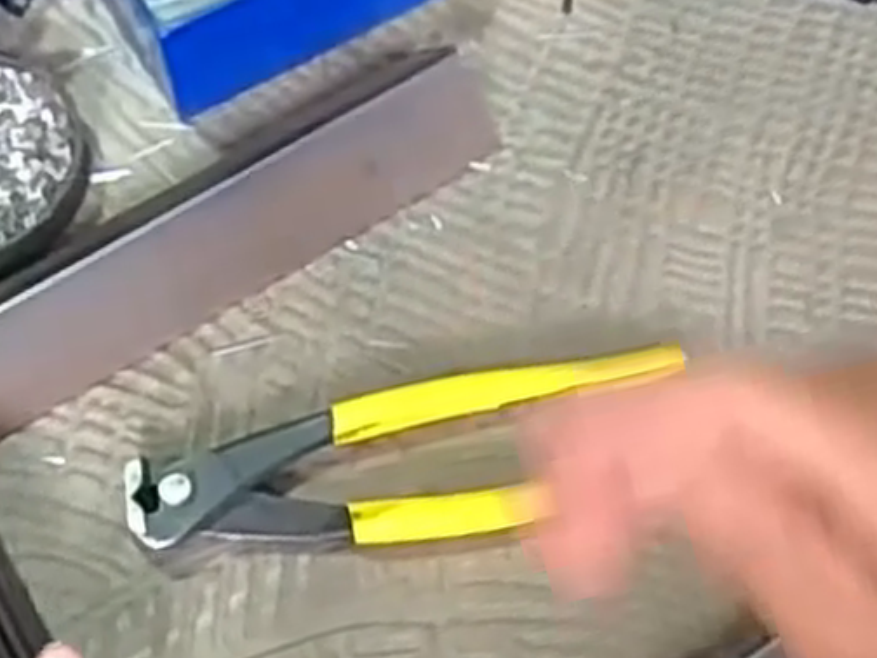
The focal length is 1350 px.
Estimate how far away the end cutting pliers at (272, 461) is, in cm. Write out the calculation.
Opposite edges: (129, 528), (682, 354)
Real size across the line of sight ≈ 16.7 cm
Apparent size = √((682 - 129)² + (528 - 354)²) = 580 px
Distance from the camera = focal length · real size / apparent size = 1350 · 16.7 / 580 = 38.9 cm
